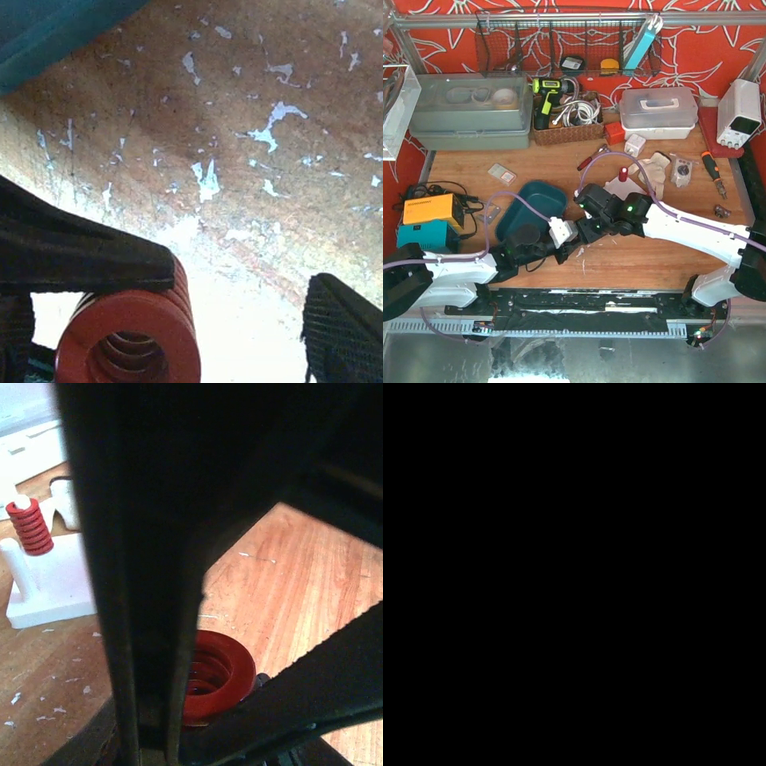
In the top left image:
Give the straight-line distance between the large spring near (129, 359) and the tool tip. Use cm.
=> 1.8
